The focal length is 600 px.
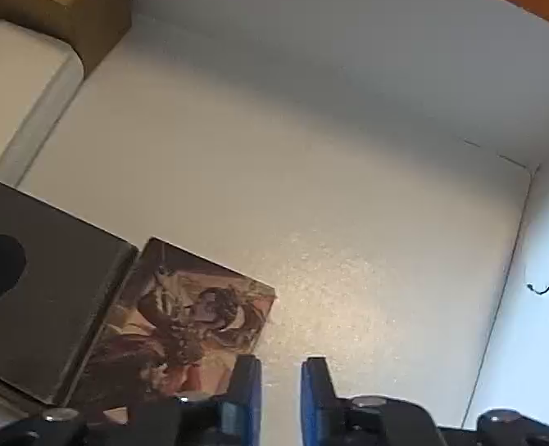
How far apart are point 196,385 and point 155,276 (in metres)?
0.05

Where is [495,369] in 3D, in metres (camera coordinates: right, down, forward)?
(0.094, 0.063, 0.246)

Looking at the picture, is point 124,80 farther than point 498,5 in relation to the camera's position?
Yes

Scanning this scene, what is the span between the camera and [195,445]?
0.09 meters

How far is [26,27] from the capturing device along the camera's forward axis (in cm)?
28.5

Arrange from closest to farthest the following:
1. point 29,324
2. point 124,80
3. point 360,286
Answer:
point 29,324 → point 360,286 → point 124,80

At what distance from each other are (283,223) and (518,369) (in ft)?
0.41

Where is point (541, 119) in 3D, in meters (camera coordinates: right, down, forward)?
(0.125, -0.049, 0.268)

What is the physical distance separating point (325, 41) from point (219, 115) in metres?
0.06

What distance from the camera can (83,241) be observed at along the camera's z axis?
0.24 metres

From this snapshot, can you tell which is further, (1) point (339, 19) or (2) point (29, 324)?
(1) point (339, 19)

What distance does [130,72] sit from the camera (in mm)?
308

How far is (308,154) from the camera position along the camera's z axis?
0.983ft

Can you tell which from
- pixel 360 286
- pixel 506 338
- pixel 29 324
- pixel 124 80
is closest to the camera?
pixel 29 324

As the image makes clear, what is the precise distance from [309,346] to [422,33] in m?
0.15

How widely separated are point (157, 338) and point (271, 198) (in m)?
0.09

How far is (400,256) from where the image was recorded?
0.28m

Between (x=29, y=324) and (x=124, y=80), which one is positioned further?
(x=124, y=80)

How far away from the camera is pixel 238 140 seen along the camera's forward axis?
0.30 metres

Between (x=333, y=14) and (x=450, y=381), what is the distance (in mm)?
174

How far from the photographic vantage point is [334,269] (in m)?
0.28

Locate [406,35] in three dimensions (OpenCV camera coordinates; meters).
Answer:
(0.059, -0.083, 0.260)

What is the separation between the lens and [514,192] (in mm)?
298
